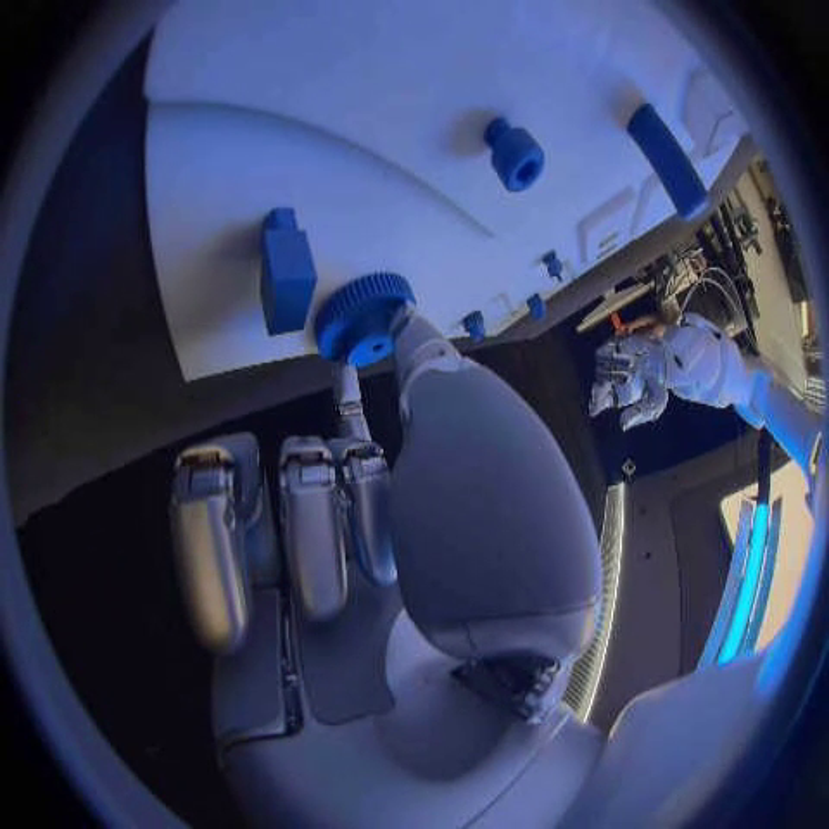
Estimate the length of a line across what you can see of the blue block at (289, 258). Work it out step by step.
Real size ≈ 3.3 cm
Edge pixels: (289, 208), (289, 332)
Size in pixels = 332 - 208 = 124 px
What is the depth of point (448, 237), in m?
0.105
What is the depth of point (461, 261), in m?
0.132
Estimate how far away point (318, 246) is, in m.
0.077
